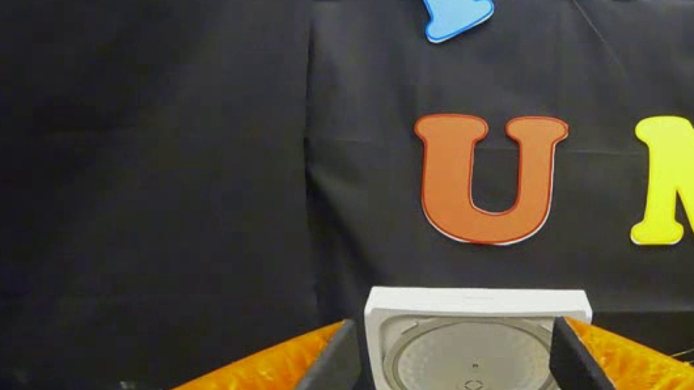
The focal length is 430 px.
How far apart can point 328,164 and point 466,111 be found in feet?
1.112

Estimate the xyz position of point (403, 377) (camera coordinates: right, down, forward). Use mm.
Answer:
(49, 237, 434)

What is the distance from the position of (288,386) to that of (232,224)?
762 mm

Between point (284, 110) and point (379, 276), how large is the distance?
1.514 ft

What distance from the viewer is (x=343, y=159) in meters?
0.932

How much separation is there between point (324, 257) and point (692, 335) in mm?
845

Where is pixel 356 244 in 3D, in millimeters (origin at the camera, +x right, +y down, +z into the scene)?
(19, 125, 942)

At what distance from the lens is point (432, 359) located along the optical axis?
41.4cm

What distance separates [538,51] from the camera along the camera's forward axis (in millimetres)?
730

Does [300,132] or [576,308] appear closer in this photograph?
[576,308]

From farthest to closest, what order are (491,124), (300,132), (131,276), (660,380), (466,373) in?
(300,132)
(491,124)
(131,276)
(466,373)
(660,380)

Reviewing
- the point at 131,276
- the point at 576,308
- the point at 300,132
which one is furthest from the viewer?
the point at 300,132

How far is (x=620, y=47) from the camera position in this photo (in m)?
0.644

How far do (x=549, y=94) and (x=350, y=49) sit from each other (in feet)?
1.523

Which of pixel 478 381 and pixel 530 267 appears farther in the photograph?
pixel 530 267

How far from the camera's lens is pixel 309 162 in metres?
0.975

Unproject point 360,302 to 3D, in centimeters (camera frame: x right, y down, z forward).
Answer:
(2.0, 28.6, 95.5)

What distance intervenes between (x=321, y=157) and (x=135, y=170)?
0.427 m

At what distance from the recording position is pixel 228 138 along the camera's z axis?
82.1 cm

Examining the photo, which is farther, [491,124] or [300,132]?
[300,132]

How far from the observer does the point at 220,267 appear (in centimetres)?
82.6

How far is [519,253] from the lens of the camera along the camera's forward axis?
781 mm

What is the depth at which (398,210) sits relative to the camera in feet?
2.928
